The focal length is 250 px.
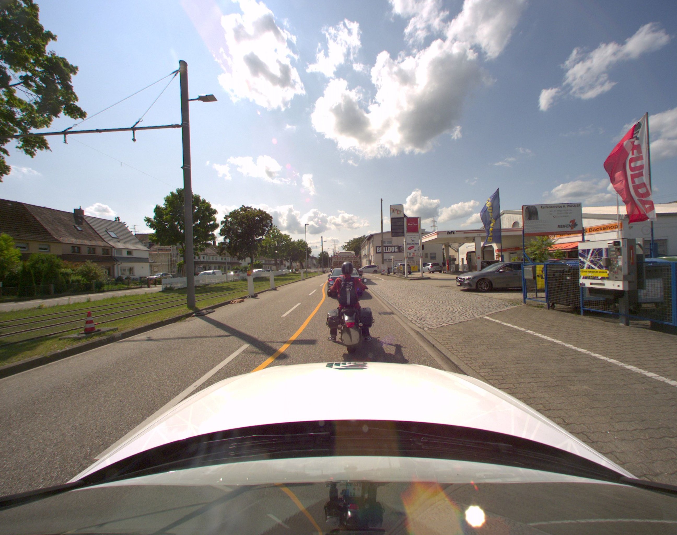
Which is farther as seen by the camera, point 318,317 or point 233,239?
point 233,239

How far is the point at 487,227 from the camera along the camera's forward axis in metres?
16.4

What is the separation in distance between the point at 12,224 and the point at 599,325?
4646 cm

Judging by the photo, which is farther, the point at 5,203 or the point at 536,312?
the point at 5,203

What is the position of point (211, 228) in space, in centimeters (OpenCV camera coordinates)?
(-1336, -374, 2565)

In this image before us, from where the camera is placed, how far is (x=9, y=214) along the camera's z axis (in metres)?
27.6

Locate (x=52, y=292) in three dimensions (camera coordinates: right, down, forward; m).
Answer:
(-23.11, 2.09, 20.17)

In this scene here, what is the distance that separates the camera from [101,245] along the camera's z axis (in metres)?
35.2

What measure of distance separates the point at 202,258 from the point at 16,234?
33.0 meters

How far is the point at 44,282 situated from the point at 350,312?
3286 cm

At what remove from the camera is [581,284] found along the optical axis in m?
5.89

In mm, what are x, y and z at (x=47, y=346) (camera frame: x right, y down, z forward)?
(-6207, 1676, 5322)

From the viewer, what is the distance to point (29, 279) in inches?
745

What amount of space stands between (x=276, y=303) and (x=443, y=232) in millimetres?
22847

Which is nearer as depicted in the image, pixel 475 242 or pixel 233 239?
pixel 475 242

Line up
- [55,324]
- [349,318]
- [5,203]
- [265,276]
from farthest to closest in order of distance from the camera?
[265,276] → [5,203] → [55,324] → [349,318]

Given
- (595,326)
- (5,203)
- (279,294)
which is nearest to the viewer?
(595,326)

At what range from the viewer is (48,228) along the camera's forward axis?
3050 cm

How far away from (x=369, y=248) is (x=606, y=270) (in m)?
54.2

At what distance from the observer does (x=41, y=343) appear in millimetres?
5686

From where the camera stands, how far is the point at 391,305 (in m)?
9.73

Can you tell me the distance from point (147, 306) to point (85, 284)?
18384 millimetres

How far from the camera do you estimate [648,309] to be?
4901 millimetres
